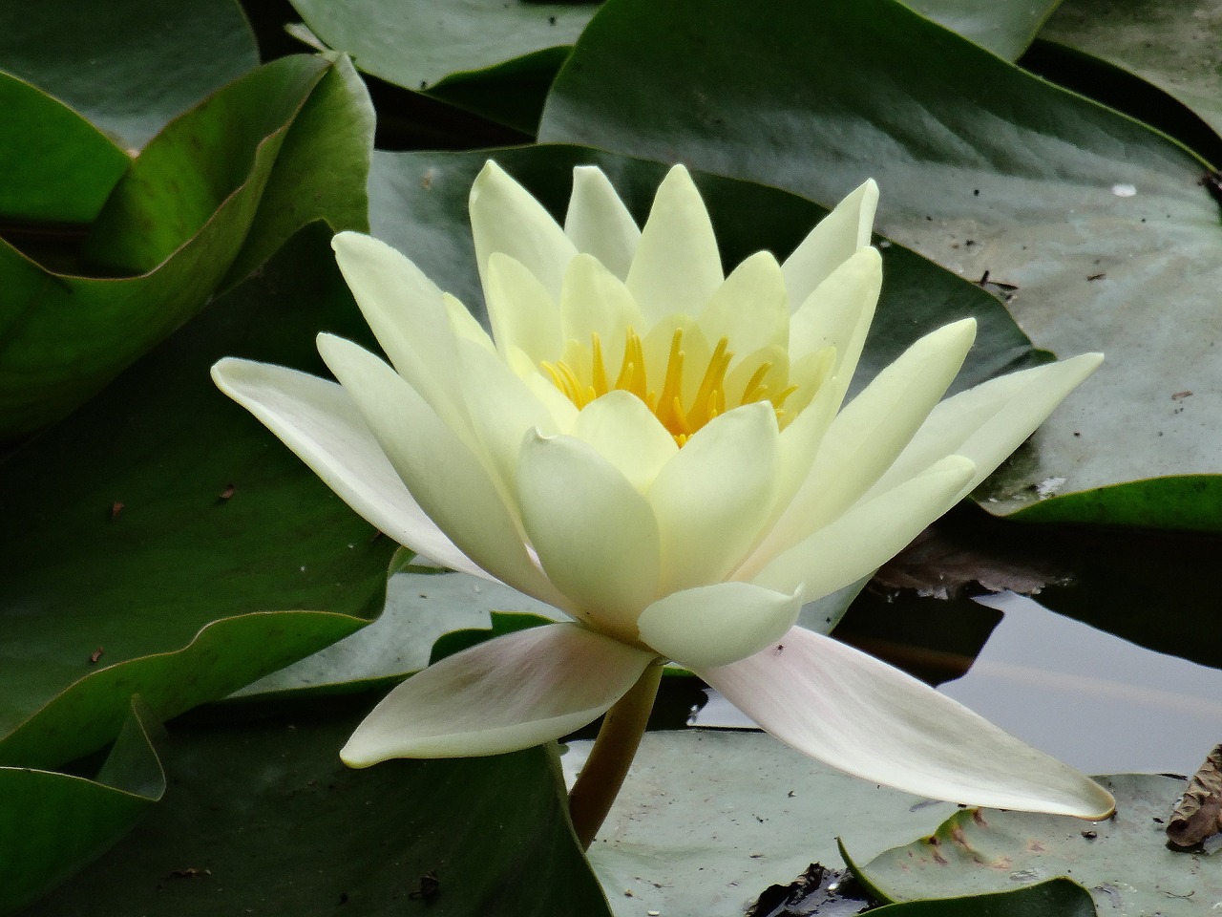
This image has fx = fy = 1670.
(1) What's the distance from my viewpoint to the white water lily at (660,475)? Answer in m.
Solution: Roughly 0.192 m.
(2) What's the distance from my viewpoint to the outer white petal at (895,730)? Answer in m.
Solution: Roughly 0.209 m.
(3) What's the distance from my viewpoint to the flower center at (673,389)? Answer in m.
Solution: Roughly 0.219 m.
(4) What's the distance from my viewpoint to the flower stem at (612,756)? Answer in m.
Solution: Roughly 0.217 m.
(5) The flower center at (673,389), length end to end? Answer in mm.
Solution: Roughly 32 mm.
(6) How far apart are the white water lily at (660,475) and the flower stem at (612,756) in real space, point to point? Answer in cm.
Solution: Roughly 4.5 cm.
